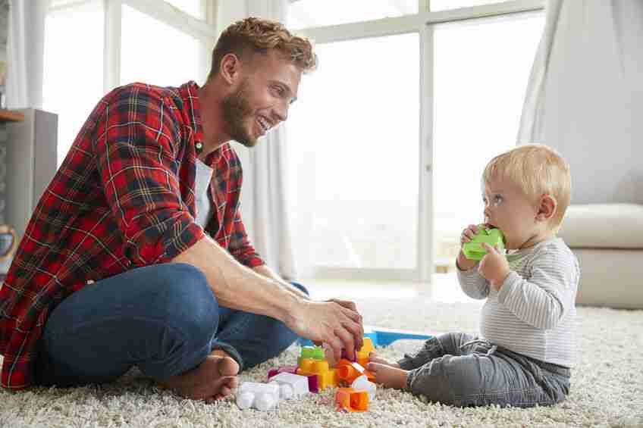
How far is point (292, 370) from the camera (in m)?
1.069
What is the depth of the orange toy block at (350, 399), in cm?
94.8
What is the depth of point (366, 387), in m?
1.035
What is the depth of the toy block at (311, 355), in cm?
113.3
